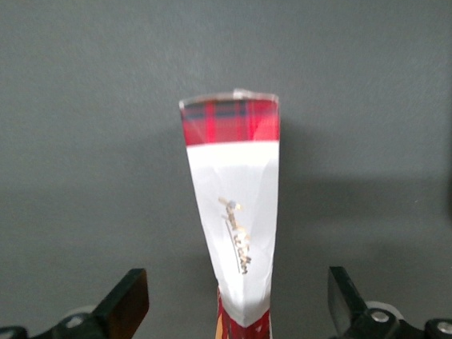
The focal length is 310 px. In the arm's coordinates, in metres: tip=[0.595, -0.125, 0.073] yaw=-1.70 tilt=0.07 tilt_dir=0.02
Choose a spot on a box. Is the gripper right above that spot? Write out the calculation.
Box: at (234, 207)
Going straight down, the gripper lands at: (235, 270)
Offset right in the picture ≈ 0.005 m
Offset up in the picture ≈ 0.043 m
Picture right, in the arm's axes = (cos(yaw), sin(yaw)) = (cos(-1.70), sin(-1.70)) = (-0.129, -0.992)
Picture up, in the arm's axes = (-sin(yaw), cos(yaw)) = (0.992, -0.129)
Move = offset right × picture right + offset up × picture up = 0.005 × (-0.129, -0.992) + 0.043 × (0.992, -0.129) = (0.042, -0.011) m
Goal = tip + move = (0.595, -0.125) + (0.042, -0.011) = (0.637, -0.136) m
Length of the move = √(0.042² + (-0.011)²) = 0.043 m
Lined up (within 0.02 m)? 0.043 ≥ 0.02, so no
